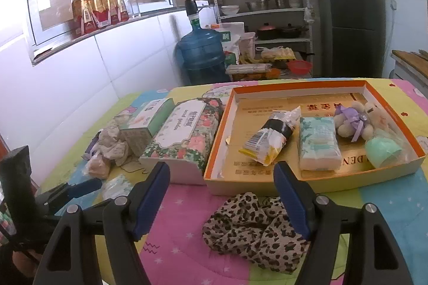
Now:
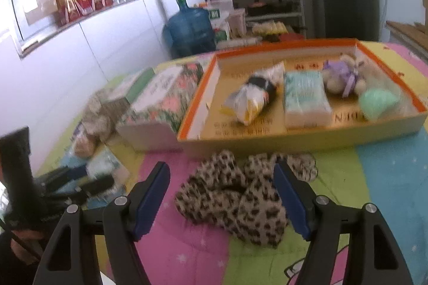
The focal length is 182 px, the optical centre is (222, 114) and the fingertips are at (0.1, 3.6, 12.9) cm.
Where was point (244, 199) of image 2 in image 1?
[265, 234]
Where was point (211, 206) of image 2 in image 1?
[237, 240]
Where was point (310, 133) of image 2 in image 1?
[322, 179]
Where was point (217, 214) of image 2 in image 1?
[242, 247]
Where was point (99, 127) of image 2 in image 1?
[117, 153]
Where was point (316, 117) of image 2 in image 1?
[328, 163]
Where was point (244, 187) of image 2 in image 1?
[265, 225]
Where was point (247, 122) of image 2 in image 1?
[267, 164]
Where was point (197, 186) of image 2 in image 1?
[222, 221]
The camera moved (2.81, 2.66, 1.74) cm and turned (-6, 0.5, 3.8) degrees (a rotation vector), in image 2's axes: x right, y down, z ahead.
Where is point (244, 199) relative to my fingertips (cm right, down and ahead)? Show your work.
Same point in image 1: (265, 234)
Lens distortion: too large to triangulate
Depth ~ 12.9 cm
Right of the camera ~ 1.7 cm
Down from the camera ~ 6.5 cm
Offset = (right, down, depth) - fingertips = (1.7, 6.5, 12.9) - (0.1, 3.6, 12.9) = (1.6, 2.9, 0.0) cm
Would the fingertips close on that exact spot? no
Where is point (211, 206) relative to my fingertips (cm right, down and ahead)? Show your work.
Same point in image 1: (237, 240)
Lens distortion: too large to triangulate
Depth ~ 13.0 cm
Right of the camera ~ -0.9 cm
Down from the camera ~ 7.3 cm
Offset = (right, down, depth) - fingertips = (-0.9, 7.3, 13.0) - (0.1, 3.6, 12.9) = (-1.0, 3.7, 0.1) cm
Would the fingertips close on that exact spot? no
